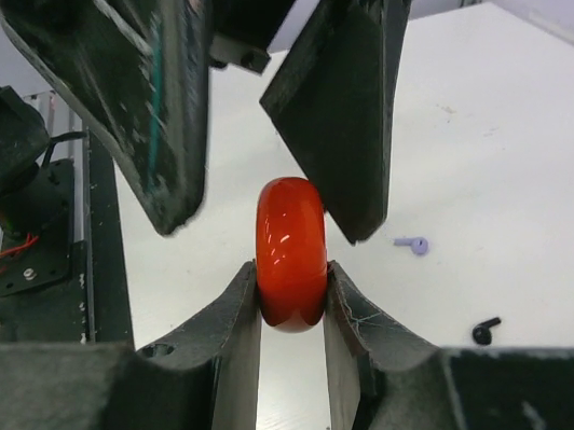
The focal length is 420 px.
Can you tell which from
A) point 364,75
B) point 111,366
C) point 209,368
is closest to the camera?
point 111,366

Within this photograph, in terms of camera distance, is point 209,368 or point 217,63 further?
point 217,63

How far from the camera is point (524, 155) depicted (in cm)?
47.5

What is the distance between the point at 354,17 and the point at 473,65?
578 millimetres

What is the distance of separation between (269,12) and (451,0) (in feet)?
2.61

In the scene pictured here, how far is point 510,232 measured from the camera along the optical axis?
40.2cm

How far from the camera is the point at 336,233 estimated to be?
1.390ft

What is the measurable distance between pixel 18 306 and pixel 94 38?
1.242ft

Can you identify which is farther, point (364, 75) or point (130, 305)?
point (130, 305)

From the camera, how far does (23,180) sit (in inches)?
16.31

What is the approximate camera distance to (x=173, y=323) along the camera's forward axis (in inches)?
14.66

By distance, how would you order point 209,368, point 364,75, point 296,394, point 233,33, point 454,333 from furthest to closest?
point 454,333 > point 296,394 > point 233,33 > point 364,75 > point 209,368

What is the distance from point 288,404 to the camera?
12.33 inches

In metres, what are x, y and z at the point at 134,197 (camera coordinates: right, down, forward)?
(-0.176, -0.020, 0.492)

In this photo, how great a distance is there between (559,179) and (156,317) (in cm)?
43.7

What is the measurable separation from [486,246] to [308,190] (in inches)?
12.74

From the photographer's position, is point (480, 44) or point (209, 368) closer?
point (209, 368)

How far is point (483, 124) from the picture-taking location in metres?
0.52

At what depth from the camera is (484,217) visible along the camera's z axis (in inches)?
16.50

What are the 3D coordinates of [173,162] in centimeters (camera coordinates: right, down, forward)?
(-2.1, -1.0, 7.8)

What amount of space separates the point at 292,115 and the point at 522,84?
0.56 meters

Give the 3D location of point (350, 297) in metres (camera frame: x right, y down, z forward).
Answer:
(0.016, 0.021, 0.107)

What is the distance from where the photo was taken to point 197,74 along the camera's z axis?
7.9 cm
